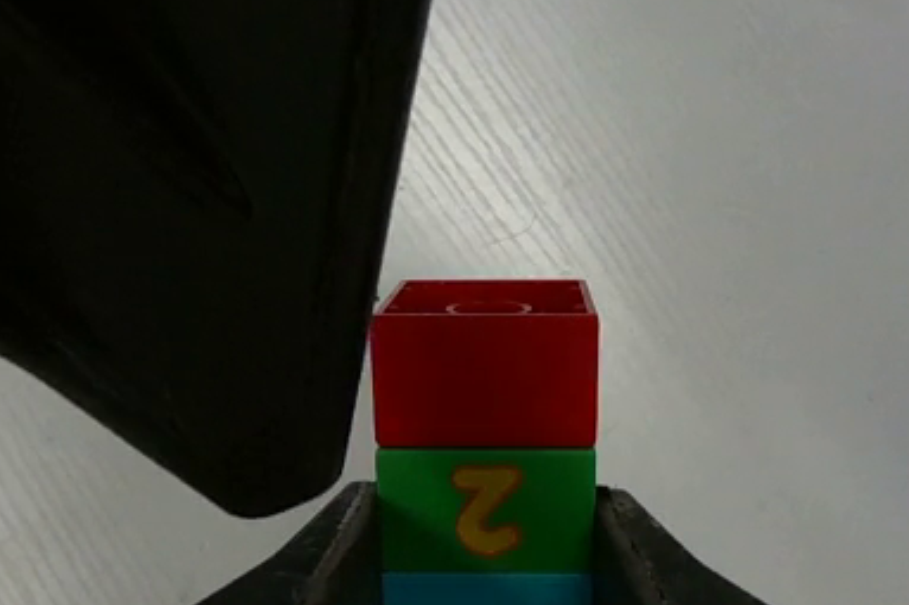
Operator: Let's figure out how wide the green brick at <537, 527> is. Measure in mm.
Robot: 18mm
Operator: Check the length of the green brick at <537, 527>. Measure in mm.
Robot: 30mm
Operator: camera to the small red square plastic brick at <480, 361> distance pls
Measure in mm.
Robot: 130mm
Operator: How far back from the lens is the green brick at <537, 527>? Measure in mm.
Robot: 135mm
